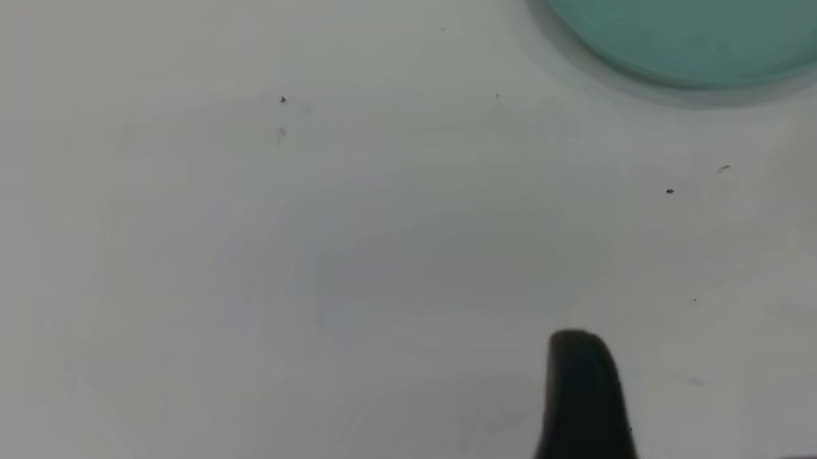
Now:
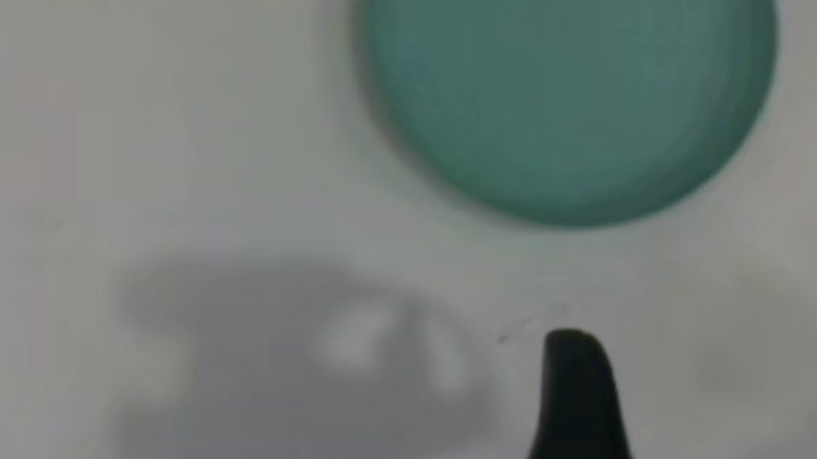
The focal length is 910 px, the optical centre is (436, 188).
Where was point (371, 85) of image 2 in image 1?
[542, 6]
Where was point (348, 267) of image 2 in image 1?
[526, 137]
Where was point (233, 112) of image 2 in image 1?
[430, 28]
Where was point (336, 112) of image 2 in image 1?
[513, 26]
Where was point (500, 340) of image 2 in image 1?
[668, 194]
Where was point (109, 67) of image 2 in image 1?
[337, 2]
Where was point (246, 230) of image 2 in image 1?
[441, 110]
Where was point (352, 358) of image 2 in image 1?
[533, 207]
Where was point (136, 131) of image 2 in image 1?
[355, 44]
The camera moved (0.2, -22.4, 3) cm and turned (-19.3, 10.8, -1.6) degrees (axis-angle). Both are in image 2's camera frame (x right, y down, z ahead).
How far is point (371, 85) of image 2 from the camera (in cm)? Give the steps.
Match in image 1: (542, 6)
Lens distortion: small
Without the rotation = (542, 6) rotated by (19.3, -10.8, 1.6) degrees = (381, -348)
Disparity in y = -348 - 85 = -433 px
Pixels from centre = -348 - 188 = -536 px
Depth = (focal length · move down - pixels from centre · move ahead) / disparity = (910 · (-22.4) - (-536) · 3) / (-433) = (-20384 - (-1608)) / (-433) = -18776 / (-433) = 43.4 cm
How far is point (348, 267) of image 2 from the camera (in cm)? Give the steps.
Match in image 1: (526, 137)
Lens distortion: small
Without the rotation = (526, 137) rotated by (19.3, -10.8, 1.6) degrees = (359, -189)
Disparity in y = -189 - 267 = -456 px
Pixels from centre = -189 - 188 = -377 px
Depth = (focal length · move down - pixels from centre · move ahead) / disparity = (910 · (-22.4) - (-377) · 3) / (-456) = (-20384 - (-1131)) / (-456) = -19253 / (-456) = 42.2 cm
